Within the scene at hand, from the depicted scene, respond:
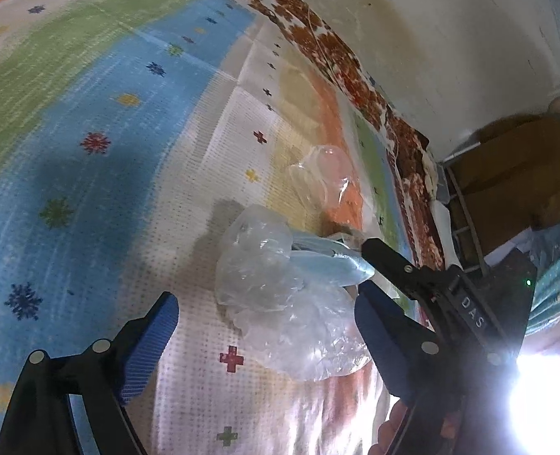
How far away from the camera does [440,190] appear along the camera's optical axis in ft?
3.596

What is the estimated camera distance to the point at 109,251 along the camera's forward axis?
0.428 feet

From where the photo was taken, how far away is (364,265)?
0.191 meters

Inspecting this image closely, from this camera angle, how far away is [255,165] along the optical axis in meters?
0.263

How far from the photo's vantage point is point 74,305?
103 millimetres

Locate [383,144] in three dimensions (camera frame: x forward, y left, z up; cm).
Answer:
(82.3, -37.1, 29.4)

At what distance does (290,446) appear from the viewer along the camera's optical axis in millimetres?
160

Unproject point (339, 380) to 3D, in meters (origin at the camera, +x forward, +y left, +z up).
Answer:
(0.237, -0.067, -0.166)

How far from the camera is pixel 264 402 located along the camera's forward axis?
164mm

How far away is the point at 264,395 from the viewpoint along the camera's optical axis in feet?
0.546

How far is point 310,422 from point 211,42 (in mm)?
484

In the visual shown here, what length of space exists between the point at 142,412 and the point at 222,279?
10.2 cm

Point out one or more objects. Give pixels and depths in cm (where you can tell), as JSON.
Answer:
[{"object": "mask", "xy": [329, 262], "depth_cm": 17.5}, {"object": "bright light", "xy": [545, 407]}, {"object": "bag", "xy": [284, 291], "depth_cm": 14.8}]

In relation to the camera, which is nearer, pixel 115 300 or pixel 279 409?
pixel 115 300

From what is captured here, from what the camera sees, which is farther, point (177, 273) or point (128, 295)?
point (177, 273)

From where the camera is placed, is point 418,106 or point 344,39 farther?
point 418,106

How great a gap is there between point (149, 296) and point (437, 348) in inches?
6.02

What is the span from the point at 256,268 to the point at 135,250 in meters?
0.079
